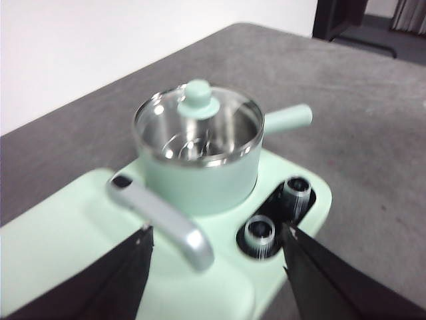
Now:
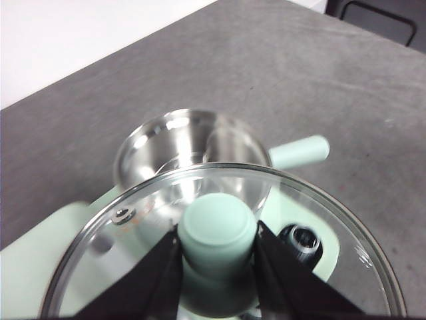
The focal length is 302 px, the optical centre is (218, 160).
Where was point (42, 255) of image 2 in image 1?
[73, 205]
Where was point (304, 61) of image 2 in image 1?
[291, 72]
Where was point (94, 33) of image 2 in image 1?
[108, 58]
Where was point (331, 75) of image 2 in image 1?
[315, 80]
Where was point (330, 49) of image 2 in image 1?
[313, 61]
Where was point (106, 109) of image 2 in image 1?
[120, 116]
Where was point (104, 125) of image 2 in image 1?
[118, 128]
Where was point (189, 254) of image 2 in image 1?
moved
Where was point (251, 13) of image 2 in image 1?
[242, 40]
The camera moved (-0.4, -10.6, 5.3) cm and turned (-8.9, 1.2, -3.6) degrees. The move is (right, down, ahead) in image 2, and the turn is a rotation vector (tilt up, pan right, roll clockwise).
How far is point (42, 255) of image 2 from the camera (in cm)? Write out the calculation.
Match in image 1: (73, 205)
Lens distortion: small
Corrected for the turn = (73, 205) rotated by (8.9, -1.2, 3.6) degrees = (65, 149)
Parallax in y = 149 - 255 = -106 px
Pixels from centre = 149 - 160 = -11 px
Depth = (focal length · move down - pixels from centre · move ahead) / parallax = (302 · (-10.6) - (-11) · 5.3) / (-106) = (-3201.2 - (-58.3)) / (-106) = -3142.9 / (-106) = 29.7 cm
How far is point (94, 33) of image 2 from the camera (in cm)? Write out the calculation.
Match in image 1: (108, 58)
Lens distortion: small
Corrected for the turn = (108, 58) rotated by (8.9, -1.2, 3.6) degrees = (101, -6)
Parallax in y = -6 - 33 = -39 px
Pixels from centre = -6 - 160 = -166 px
Depth = (focal length · move down - pixels from centre · move ahead) / parallax = (302 · (-10.6) - (-166) · 5.3) / (-39) = (-3201.2 - (-879.8)) / (-39) = -2321.4 / (-39) = 59.5 cm
